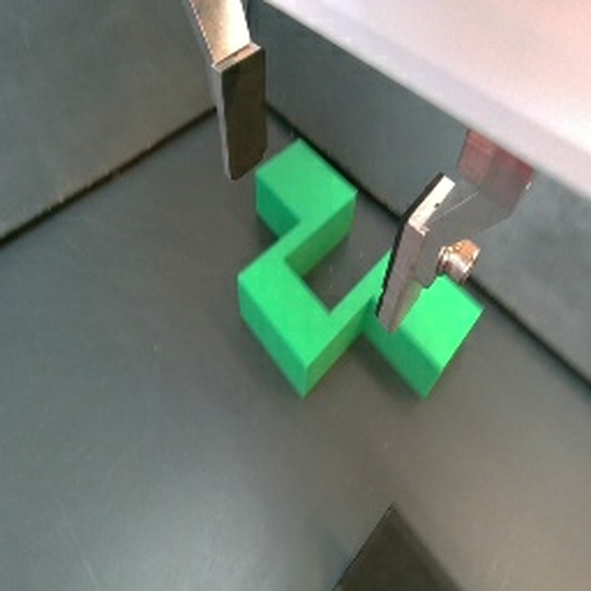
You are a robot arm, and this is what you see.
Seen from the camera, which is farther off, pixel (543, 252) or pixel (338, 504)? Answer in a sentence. Out of pixel (543, 252) and pixel (338, 504), the one further from the camera is pixel (543, 252).
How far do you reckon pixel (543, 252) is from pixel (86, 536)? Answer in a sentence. A string stretched from pixel (543, 252) to pixel (86, 536) would measure 0.296 m.
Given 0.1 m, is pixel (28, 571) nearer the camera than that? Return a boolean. False
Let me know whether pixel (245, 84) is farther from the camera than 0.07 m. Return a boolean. True
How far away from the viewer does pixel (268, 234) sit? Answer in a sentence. The distance between the lens and pixel (268, 234) is 0.275 m.
